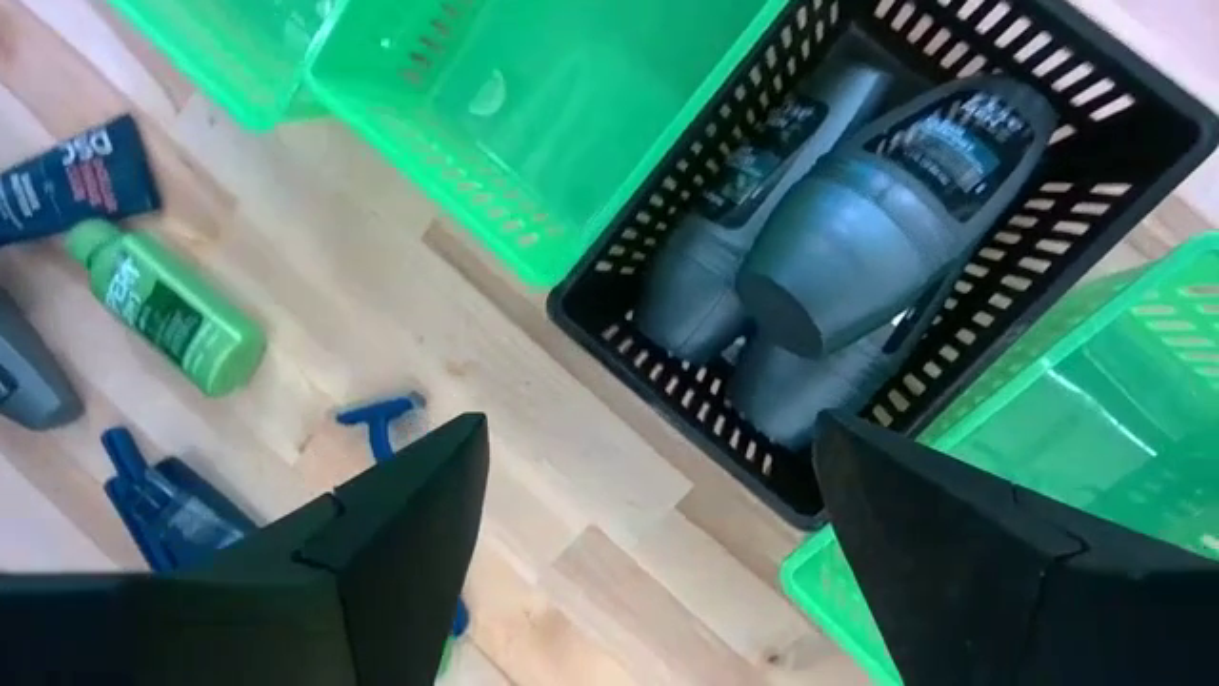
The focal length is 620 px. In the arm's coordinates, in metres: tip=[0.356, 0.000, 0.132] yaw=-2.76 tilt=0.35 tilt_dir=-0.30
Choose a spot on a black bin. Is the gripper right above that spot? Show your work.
Black bin: at (648, 343)
Spot straight below the gripper: (722, 352)
Gap right in the picture: about -0.025 m
Gap up in the picture: about 0.002 m
Picture right, in the arm's axes = (cos(yaw), sin(yaw)) = (cos(-2.76), sin(-2.76)) = (-0.928, -0.372)
Picture up, in the arm's axes = (-sin(yaw), cos(yaw)) = (0.372, -0.928)
Move = gap right * picture right + gap up * picture up = -0.025 * (-0.928, -0.372) + 0.002 * (0.372, -0.928) = (0.024, 0.007) m
New position = tip + move = (0.356, 0.000) + (0.024, 0.007) = (0.380, 0.007) m
Length of the move = sqrt(0.024^2 + 0.007^2) = 0.025 m
Lined up (within 0.02 m)? 0.025 >= 0.02, so no
